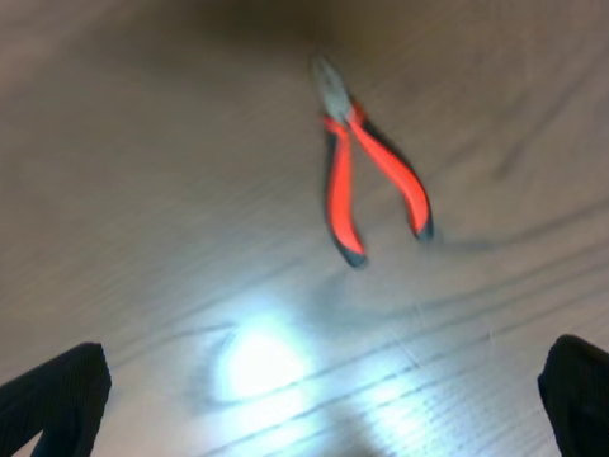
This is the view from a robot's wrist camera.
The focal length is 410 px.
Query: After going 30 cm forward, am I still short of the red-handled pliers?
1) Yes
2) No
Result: 2
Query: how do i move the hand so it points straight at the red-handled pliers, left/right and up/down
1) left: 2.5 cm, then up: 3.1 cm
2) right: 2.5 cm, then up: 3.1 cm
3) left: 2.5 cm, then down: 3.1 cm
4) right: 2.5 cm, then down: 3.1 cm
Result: 2
